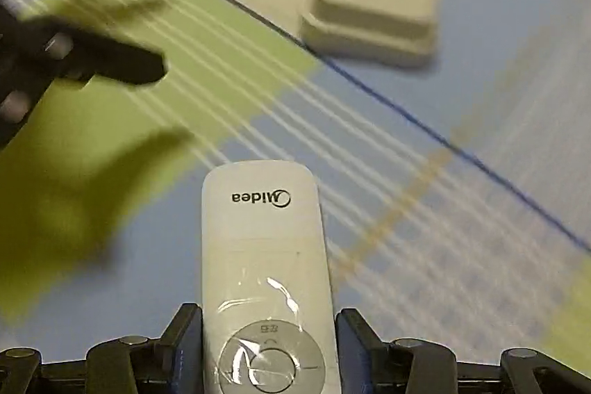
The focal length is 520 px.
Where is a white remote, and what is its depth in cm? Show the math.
Pixel: (270, 349)
Edge pixels: (203, 314), (332, 309)
Size in the image = sqrt((332 - 203)^2 + (314 - 309)^2) = 129 px
Physical size: about 3.6 cm
Distance = focal length * physical size / size in the image = 520 * 3.6 / 129 = 14.5 cm
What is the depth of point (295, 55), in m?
0.222
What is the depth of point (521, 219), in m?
0.184
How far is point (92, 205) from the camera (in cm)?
18.3
